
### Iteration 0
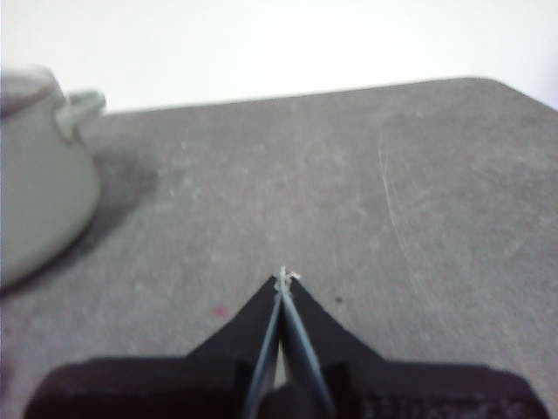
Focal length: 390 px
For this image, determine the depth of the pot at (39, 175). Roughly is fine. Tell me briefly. Looks like 31 cm.

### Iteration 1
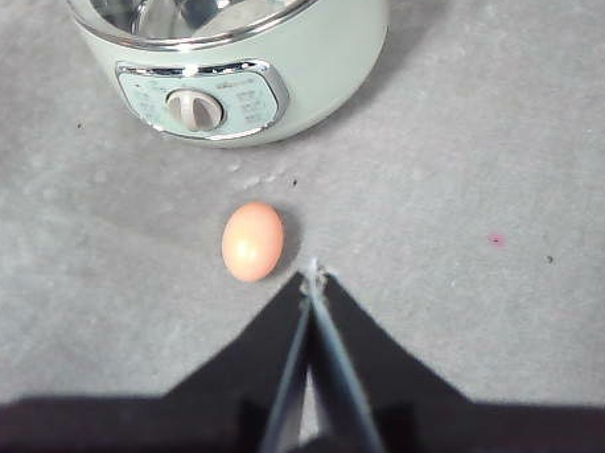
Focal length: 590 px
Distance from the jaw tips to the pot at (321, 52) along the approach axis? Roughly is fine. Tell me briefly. Around 30 cm to go.
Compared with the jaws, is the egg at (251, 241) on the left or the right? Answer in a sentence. I'm going with left.
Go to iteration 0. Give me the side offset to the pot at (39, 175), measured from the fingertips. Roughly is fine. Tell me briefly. 20 cm left to line up with the pot at (39, 175).
